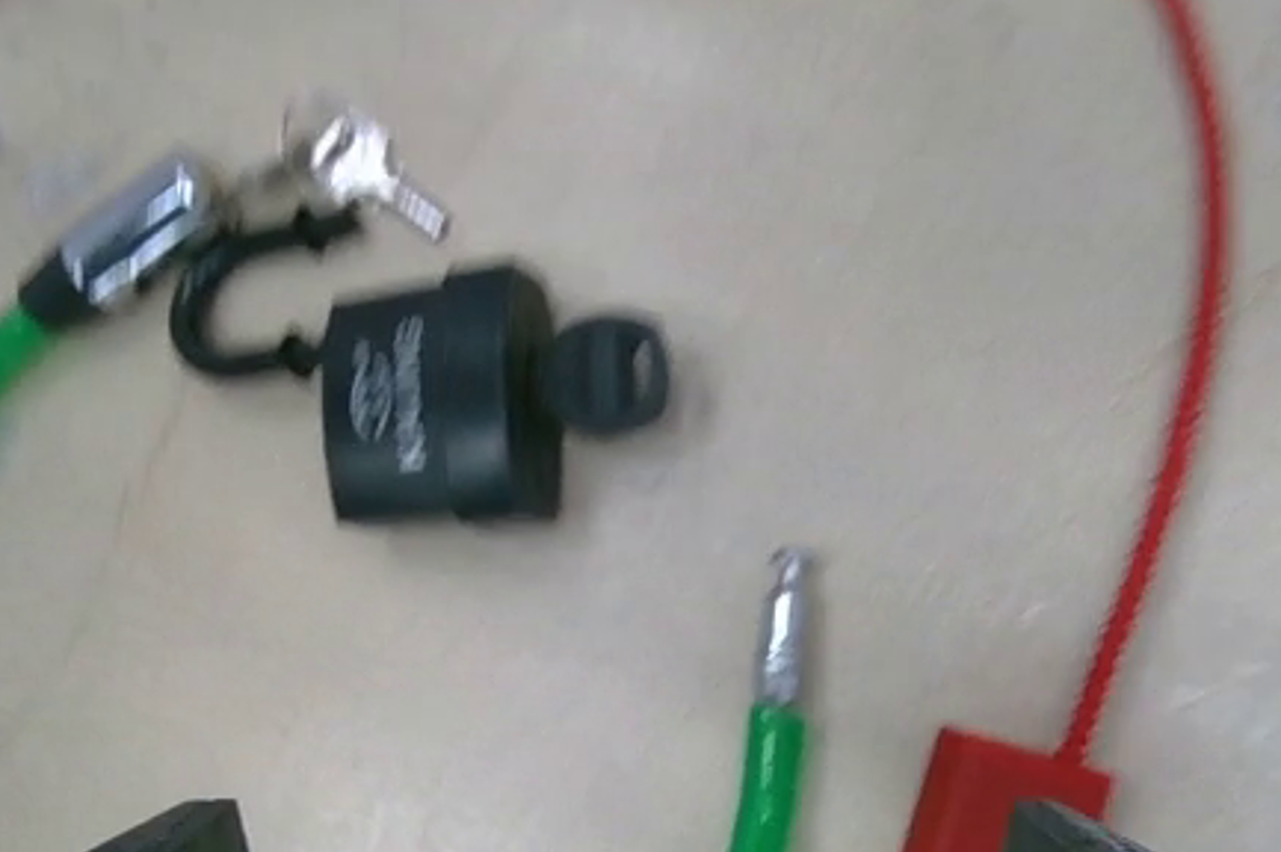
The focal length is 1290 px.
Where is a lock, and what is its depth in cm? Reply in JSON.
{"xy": [460, 386], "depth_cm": 27.2}
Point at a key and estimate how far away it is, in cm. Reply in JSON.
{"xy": [338, 143], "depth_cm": 31.8}
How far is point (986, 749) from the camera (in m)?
0.25
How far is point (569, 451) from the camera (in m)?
0.29
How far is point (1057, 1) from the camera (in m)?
0.27
